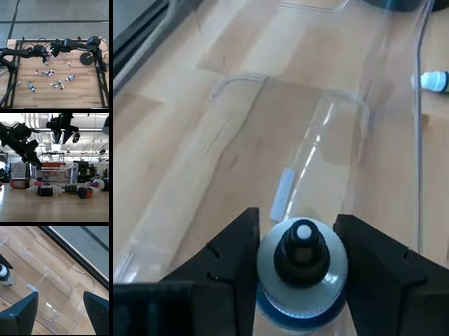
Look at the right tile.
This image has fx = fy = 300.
Prompt: Any idea how far the small bottle at (301, 254) is from point (439, 242) in centimetres? Roughly is fine.
Response: Somewhere around 17 centimeters.

Prompt: In this picture, how far from the camera is point (364, 243) in centimetres? Roughly is fine.
Response: About 8 centimeters from the camera.

Prompt: what depth is point (119, 100) at
Answer in centimetres. Roughly is fine.
Response: Somewhere near 27 centimeters.

Prompt: how far away is point (364, 243) from point (316, 292)
Answer in centimetres. Roughly is fine.
Response: They're about 2 centimeters apart.

Prompt: Need depth of the small bottle at (301, 254) from the camera. Answer in centimetres. Roughly is fine.
Response: The camera is 8 centimeters from the small bottle at (301, 254).

Prompt: distance camera point (189, 169)
Answer in centimetres. Roughly is fine.
Response: Around 23 centimeters.

Prompt: Tell me the distance from the viewpoint to point (439, 242). Answer in centimetres. Roughly is fine.
Response: The camera is 21 centimeters from point (439, 242).

